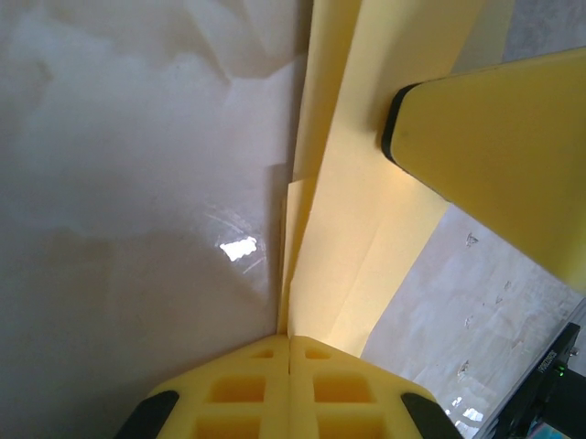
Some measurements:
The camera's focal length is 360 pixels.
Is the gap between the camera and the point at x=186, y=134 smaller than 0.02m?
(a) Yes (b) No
(b)
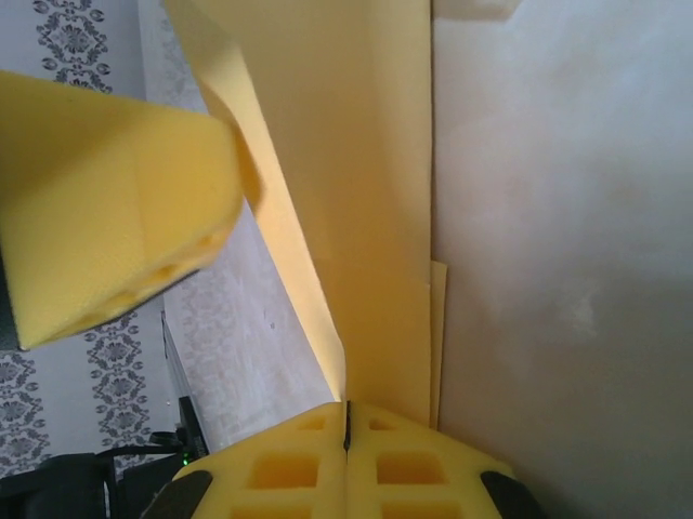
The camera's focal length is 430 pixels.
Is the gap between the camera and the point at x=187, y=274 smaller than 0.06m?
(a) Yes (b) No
(b)
